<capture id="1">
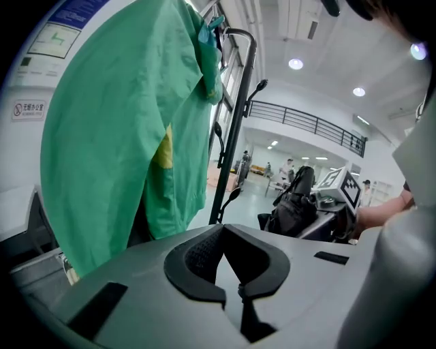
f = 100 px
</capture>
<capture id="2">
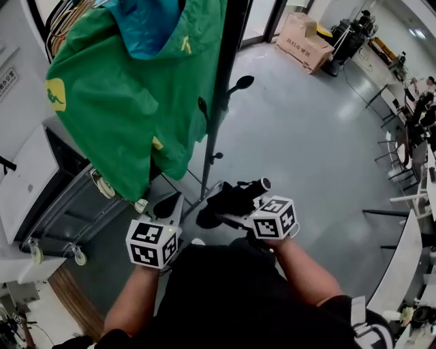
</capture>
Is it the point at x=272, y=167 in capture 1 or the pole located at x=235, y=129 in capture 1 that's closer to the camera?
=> the pole located at x=235, y=129 in capture 1
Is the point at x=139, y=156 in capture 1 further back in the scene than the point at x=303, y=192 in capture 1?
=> no
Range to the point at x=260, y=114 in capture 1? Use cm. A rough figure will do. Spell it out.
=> four hundred five centimetres
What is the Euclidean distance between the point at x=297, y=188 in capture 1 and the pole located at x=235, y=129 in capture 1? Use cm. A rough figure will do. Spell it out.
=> eighteen centimetres
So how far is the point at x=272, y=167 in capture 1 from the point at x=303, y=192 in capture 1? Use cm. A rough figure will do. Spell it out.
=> four hundred seventy-seven centimetres
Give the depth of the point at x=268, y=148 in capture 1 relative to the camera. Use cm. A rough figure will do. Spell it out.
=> four hundred thirty-two centimetres
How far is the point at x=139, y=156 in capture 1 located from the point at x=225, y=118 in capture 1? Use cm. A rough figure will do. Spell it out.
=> three hundred sixty-eight centimetres
